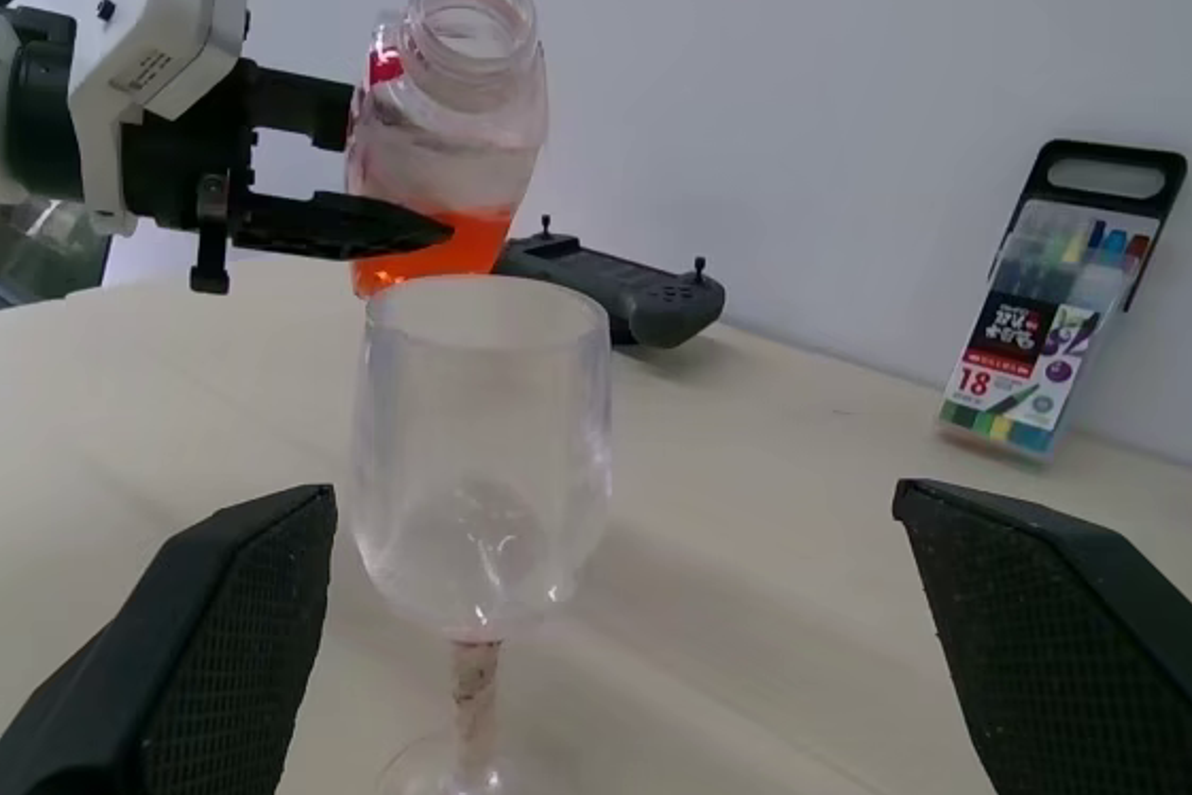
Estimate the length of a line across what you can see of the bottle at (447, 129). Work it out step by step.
Real size ~ 6.2 cm
Opposite edges: (351, 129), (545, 129)
Size in pixels = 545 - 351 = 194 px
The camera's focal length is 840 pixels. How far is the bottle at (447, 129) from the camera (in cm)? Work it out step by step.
Depth = focal length * real size / size in pixels = 840 * 6.2 / 194 = 26.8 cm
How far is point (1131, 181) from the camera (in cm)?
48.2
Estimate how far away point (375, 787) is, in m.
0.27
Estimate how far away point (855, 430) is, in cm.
53.0
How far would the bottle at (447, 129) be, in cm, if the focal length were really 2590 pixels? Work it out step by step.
Depth = focal length * real size / size in pixels = 2590 * 6.2 / 194 = 82.8 cm
